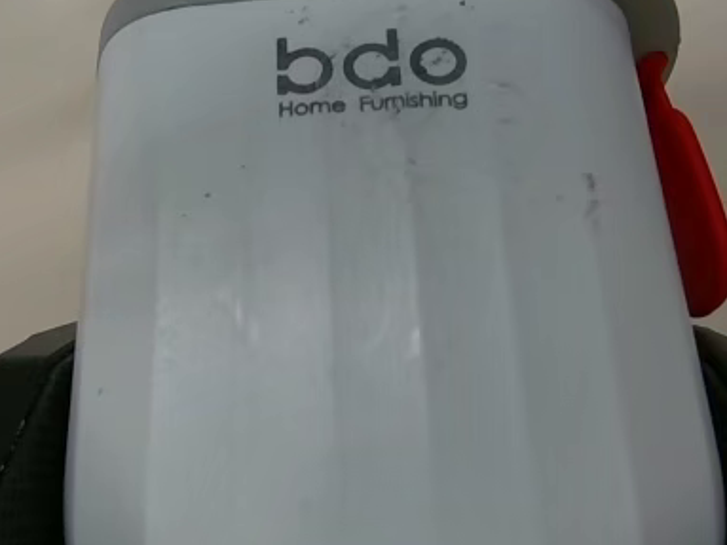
> Work out how far the soap case at [393, 354] is from the camera's viewpoint. [millimetres] Return JSON.
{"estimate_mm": 65}
> Depth to the spot at [359, 16], please. [millimetres] Return JSON.
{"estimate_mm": 80}
> Let me know the depth of the spot at [92, 521]. [millimetres] Return JSON.
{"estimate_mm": 64}
> From the viewpoint of this shot, is the spot at [428, 75] under 50 mm away? Return JSON.
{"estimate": false}
> Where along the depth axis is the spot at [6, 515], counting from the camera? [millimetres] Return JSON.
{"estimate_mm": 61}
> how far away is the spot at [623, 409] from the camera in this shot
[millimetres] Return JSON.
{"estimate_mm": 65}
> How far is the soap case at [393, 354] to the spot at [361, 409]? [millimetres] Return JSON.
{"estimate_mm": 6}
